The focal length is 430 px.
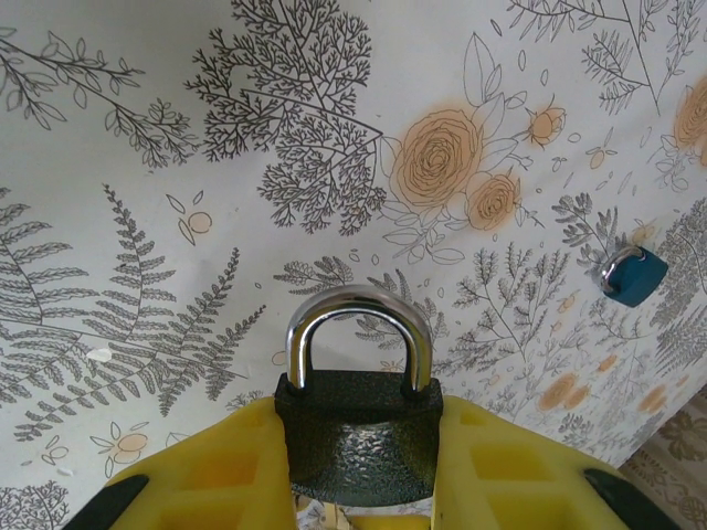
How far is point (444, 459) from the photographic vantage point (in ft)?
0.22

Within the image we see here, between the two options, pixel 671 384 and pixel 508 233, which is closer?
pixel 508 233

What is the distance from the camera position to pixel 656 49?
0.19 m

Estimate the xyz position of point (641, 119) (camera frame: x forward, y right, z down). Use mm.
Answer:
(211, 140, -72)

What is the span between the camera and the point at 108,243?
127mm

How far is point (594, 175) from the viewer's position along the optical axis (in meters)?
0.22

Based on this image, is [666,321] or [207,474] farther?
[666,321]

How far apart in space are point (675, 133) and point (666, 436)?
554 mm

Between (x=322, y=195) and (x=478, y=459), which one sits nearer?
(x=478, y=459)

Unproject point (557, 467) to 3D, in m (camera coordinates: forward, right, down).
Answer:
(0.063, 0.030, 0.030)

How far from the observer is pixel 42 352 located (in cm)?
13.5

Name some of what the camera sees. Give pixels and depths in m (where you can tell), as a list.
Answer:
- chrome shackle (356, 320)
- small blue padlock (632, 275): 0.270 m
- black padlock (359, 436): 0.082 m

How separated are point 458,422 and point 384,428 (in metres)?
0.01

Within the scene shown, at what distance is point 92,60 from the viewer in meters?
0.10

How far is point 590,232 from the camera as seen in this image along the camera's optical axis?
24.2 centimetres

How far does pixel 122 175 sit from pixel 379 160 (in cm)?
8.3

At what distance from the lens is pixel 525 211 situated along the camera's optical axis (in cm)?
20.7

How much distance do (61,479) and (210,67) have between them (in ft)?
0.53
